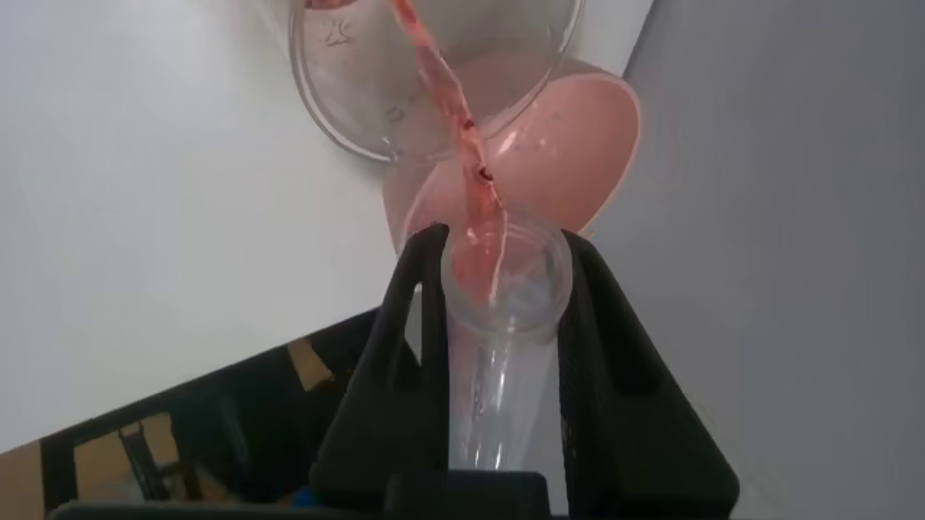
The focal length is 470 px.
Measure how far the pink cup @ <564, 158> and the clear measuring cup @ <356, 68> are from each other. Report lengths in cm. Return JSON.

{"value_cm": 13.9}

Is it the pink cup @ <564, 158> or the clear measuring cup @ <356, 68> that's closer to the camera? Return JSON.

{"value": "clear measuring cup"}

